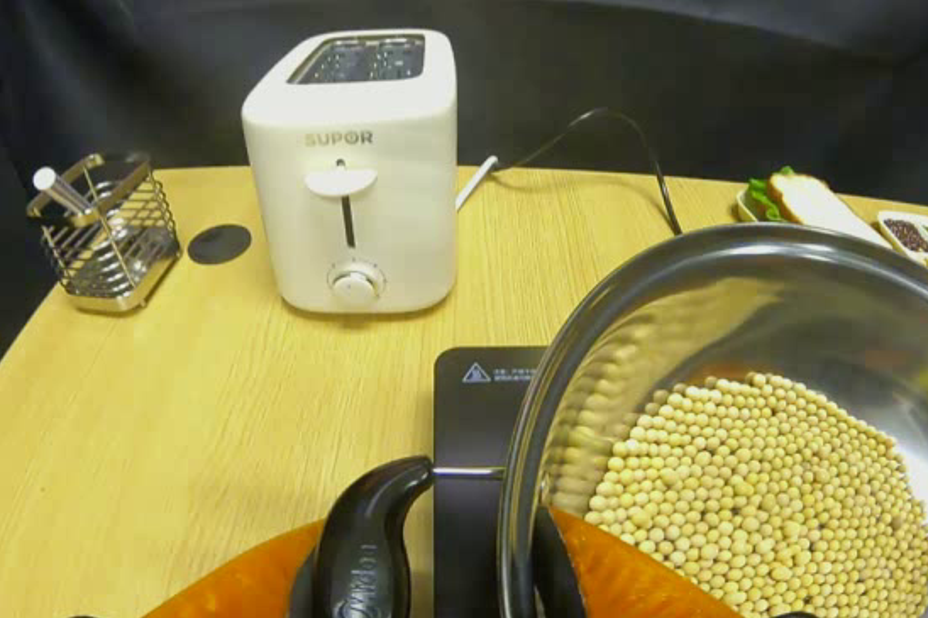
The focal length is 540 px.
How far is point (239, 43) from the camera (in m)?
0.47
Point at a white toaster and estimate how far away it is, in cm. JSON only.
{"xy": [349, 115], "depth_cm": 24.6}
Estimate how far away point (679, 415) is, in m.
0.20
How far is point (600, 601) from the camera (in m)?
0.09
